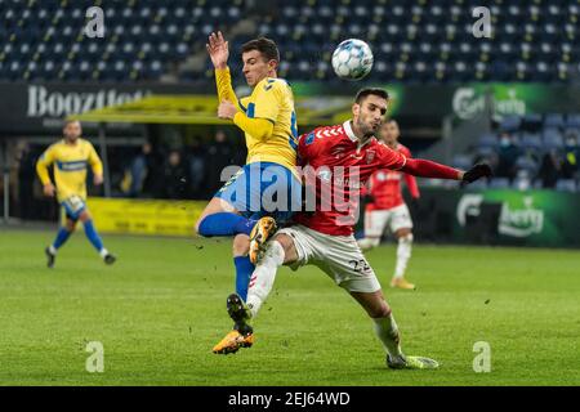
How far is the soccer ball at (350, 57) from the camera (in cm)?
1023.4
